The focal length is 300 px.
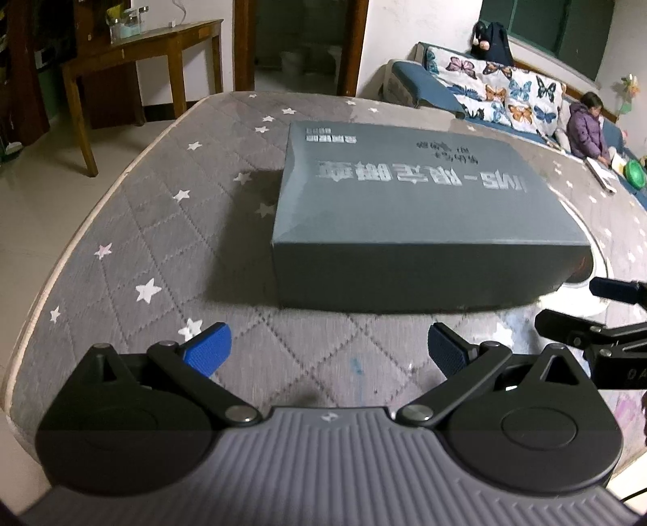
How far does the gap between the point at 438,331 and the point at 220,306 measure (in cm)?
16.1

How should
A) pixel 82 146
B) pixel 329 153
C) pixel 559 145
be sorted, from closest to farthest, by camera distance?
pixel 329 153 → pixel 82 146 → pixel 559 145

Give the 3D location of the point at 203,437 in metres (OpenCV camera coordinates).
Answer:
(-0.024, 0.035, 0.046)

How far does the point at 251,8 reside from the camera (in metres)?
1.42

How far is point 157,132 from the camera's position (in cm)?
173.5

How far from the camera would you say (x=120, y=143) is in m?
1.65

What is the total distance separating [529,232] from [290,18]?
12.256ft

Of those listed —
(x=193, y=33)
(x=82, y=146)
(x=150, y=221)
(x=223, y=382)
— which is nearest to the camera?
(x=223, y=382)

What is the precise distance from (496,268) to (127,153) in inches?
81.01

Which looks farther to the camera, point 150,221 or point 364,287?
point 150,221

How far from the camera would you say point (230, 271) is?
23.9 centimetres

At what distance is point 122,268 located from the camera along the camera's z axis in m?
0.23

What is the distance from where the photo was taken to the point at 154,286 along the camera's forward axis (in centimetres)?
22.0

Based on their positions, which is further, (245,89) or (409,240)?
(245,89)

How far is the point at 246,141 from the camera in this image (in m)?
0.39

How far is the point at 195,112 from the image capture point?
0.46m

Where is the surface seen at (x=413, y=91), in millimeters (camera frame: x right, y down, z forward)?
(371, -722, 1169)

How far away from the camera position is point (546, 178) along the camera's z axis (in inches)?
16.97

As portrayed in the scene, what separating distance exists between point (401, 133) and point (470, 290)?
0.558 ft

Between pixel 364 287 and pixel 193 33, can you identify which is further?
pixel 193 33

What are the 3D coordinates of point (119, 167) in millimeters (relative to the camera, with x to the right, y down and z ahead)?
(-1255, -518, 1437)

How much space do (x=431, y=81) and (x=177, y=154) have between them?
4.288 feet

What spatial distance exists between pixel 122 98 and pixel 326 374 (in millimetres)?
2541
